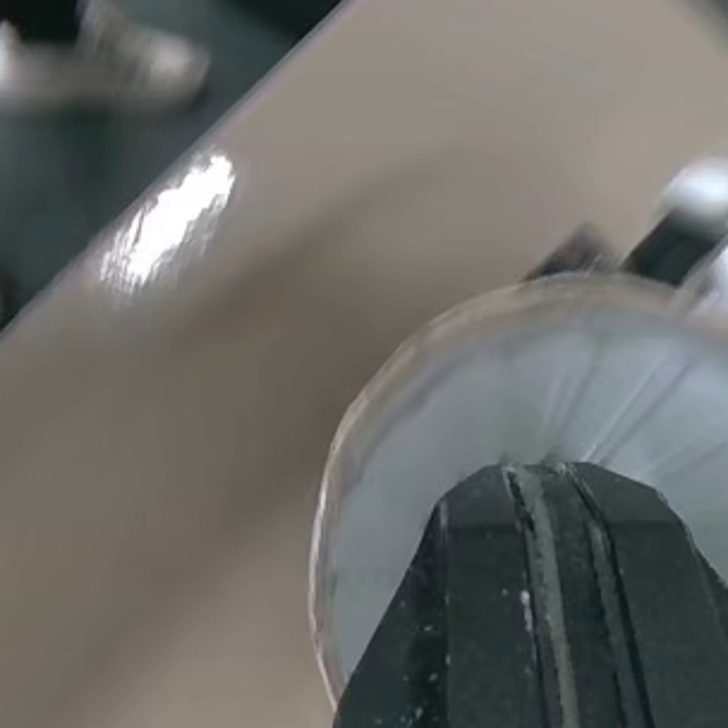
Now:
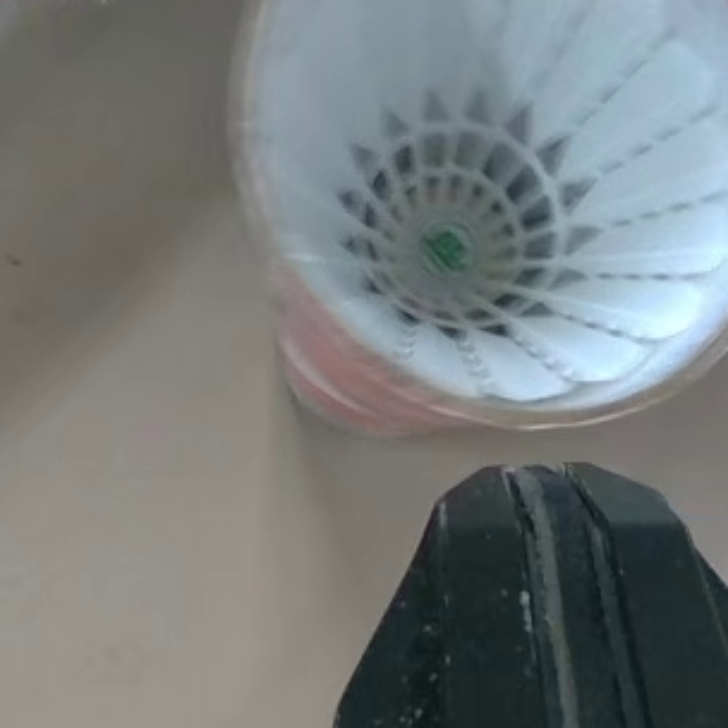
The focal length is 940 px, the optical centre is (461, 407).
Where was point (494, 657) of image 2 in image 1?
on the gripper
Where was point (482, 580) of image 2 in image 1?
on the gripper
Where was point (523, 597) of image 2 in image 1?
on the gripper
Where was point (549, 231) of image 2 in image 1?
hidden
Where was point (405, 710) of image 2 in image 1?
on the gripper
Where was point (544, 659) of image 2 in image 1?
on the gripper
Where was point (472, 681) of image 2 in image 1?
on the gripper
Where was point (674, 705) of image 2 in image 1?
on the gripper
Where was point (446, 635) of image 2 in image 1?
on the gripper
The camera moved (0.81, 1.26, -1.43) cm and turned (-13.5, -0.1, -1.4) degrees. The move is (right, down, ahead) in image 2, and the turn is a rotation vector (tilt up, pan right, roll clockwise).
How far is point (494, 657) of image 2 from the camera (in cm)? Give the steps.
Same point in image 1: it moves with the camera, so can't triangulate
Depth ≈ 6.3 cm
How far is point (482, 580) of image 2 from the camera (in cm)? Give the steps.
Same point in image 1: it moves with the camera, so can't triangulate
Depth ≈ 6.9 cm
